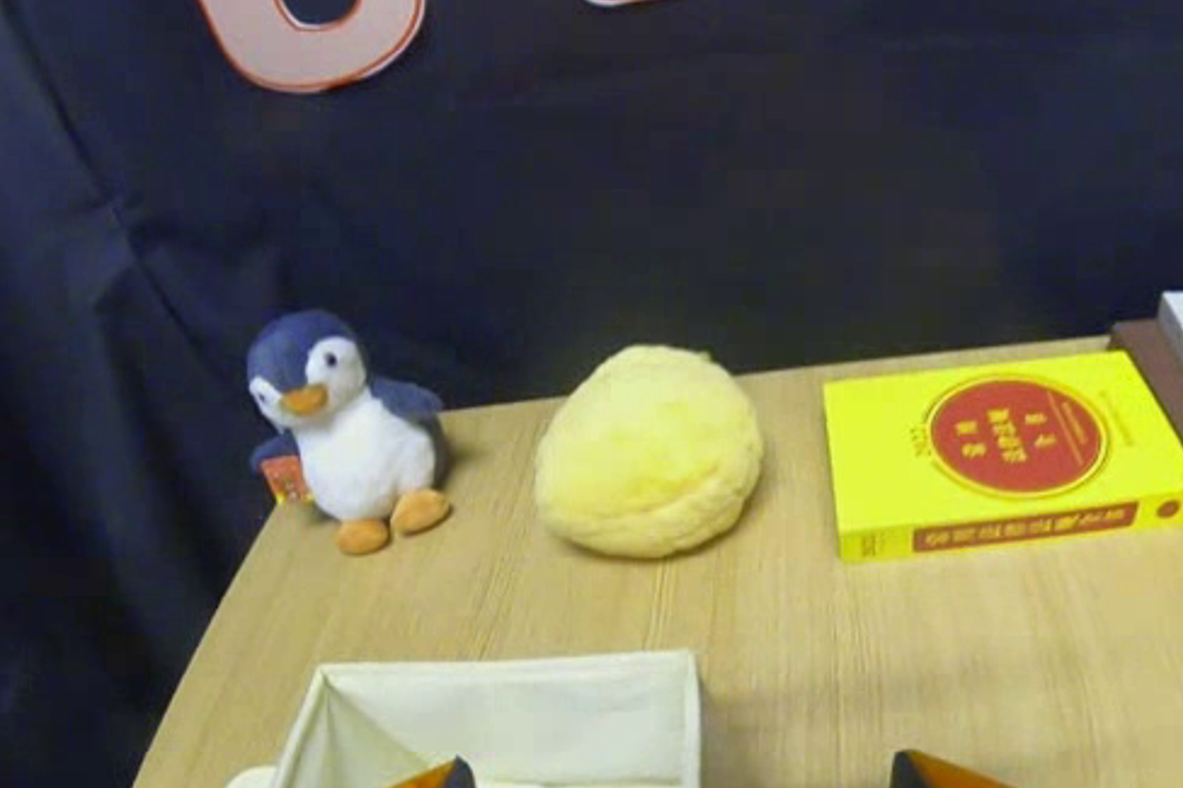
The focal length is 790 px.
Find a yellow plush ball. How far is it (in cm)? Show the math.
Pixel: (650, 452)
Edges: (534, 452), (764, 452)
Size in pixels = 764 − 534 = 230 px
Physical size ≈ 16.1 cm
Depth = focal length × physical size ÷ size in pixels = 790 × 16.1 ÷ 230 = 55.3 cm
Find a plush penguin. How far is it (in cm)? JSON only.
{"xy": [343, 430], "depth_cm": 60.4}
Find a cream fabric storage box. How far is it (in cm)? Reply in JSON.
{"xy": [553, 718], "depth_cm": 35.2}
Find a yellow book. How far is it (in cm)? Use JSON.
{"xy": [1007, 452], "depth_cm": 53.7}
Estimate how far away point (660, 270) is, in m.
0.78
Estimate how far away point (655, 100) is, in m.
0.65
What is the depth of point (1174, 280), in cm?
67.4
